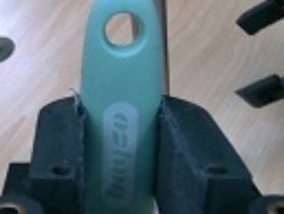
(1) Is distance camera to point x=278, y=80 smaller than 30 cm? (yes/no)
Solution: no
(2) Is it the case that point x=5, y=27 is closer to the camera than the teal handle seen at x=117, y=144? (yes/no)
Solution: no
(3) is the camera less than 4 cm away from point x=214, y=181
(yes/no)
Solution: no
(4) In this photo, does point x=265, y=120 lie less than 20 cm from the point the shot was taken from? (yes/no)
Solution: no
